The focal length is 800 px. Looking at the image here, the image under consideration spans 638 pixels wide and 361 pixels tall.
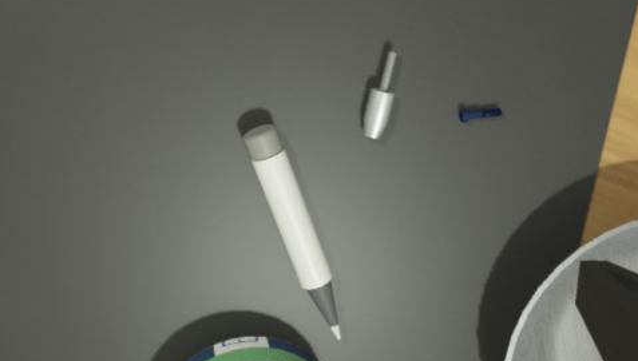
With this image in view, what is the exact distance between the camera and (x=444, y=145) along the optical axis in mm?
377

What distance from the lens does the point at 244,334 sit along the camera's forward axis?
15.17 inches

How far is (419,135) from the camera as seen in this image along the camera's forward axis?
373 millimetres

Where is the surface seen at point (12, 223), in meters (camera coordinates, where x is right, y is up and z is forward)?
(-0.132, -0.019, 0.348)

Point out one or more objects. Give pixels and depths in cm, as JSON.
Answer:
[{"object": "bolt", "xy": [476, 114], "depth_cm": 37.0}, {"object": "marker", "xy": [292, 218], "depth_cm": 35.6}, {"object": "plug", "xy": [380, 102], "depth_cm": 35.4}]

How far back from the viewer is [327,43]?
35.2 centimetres

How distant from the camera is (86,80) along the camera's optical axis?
33.7 centimetres

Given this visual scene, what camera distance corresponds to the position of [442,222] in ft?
1.276

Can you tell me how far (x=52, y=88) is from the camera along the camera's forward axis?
0.335 metres

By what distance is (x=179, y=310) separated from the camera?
0.375m
